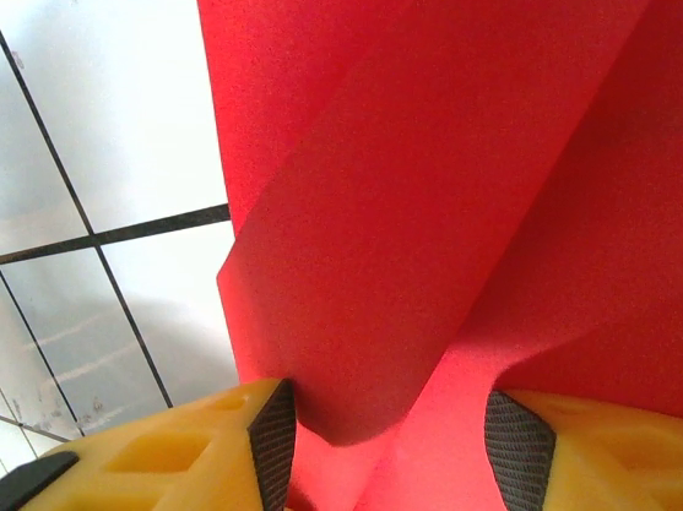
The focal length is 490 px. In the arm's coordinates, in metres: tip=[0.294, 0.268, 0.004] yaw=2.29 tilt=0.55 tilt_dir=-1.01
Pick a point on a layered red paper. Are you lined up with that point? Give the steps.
Layered red paper: pixel (503, 146)
Going straight down, the gripper lands at: (402, 400)
Error right in the picture ≈ 0.017 m
Error up in the picture ≈ 0.051 m
Picture right, in the arm's axes = (cos(yaw), sin(yaw)) = (cos(2.29), sin(2.29)) = (-0.659, 0.752)
Picture up, in the arm's axes = (-sin(yaw), cos(yaw)) = (-0.752, -0.659)
Move = error right × picture right + error up × picture up = 0.017 × (-0.659, 0.752) + 0.051 × (-0.752, -0.659) = (-0.050, -0.021) m
New position = tip + move = (0.294, 0.268) + (-0.050, -0.021) = (0.244, 0.247) m
Distance to move = √((-0.050)² + (-0.021)²) = 0.054 m
Lined up (within 0.02 m)? 0.054 ≥ 0.02, so no
